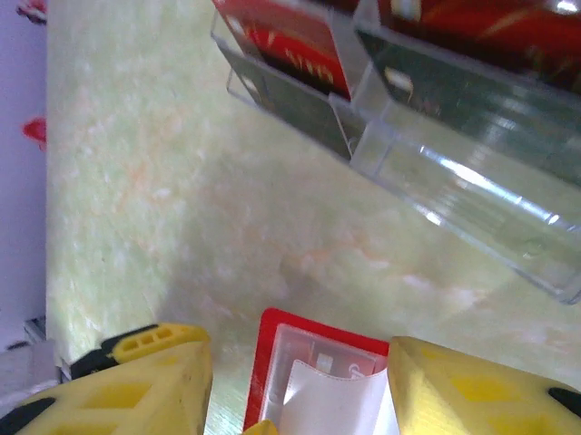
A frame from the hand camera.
Of the point at (133, 121) and the point at (214, 180), the one in front from the camera's view is the point at (214, 180).
The picture puts the point at (313, 202) at a depth of 21.7cm.
Between the point at (17, 369) and the point at (551, 47), the greater distance from the camera belongs to the point at (17, 369).
Looking through the camera, the point at (317, 236) is about 21.6cm away.
Seen from the camera, the point at (333, 90) lies at a depth of 16.3cm.
